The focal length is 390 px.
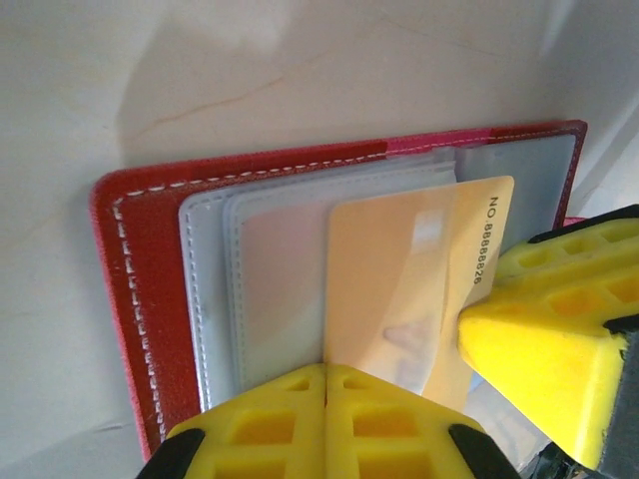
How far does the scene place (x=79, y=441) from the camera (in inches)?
2.78

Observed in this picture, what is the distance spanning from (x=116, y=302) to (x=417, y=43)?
3.12 inches

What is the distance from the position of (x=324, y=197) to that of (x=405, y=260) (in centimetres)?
3.0

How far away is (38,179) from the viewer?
0.053 metres

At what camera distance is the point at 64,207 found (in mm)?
56

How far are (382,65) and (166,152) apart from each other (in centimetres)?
4.8

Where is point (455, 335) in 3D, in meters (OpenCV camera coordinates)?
(0.041, 0.029, 0.117)

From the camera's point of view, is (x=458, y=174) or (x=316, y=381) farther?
(x=458, y=174)

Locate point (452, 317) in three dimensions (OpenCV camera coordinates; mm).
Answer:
(38, 23, 112)

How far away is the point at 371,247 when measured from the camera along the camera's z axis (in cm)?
8.6

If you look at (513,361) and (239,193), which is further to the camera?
(513,361)

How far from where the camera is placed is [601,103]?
0.506 feet

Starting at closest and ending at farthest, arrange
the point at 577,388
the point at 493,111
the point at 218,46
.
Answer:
the point at 218,46
the point at 577,388
the point at 493,111

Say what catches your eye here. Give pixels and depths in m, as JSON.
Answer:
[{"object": "orange card", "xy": [389, 279], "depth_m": 0.093}, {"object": "open card holder", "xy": [140, 279], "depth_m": 0.061}]

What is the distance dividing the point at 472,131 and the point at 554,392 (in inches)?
2.70

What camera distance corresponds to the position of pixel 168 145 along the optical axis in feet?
0.203

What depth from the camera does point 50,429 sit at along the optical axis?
0.219 feet

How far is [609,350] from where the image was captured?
3.14 inches
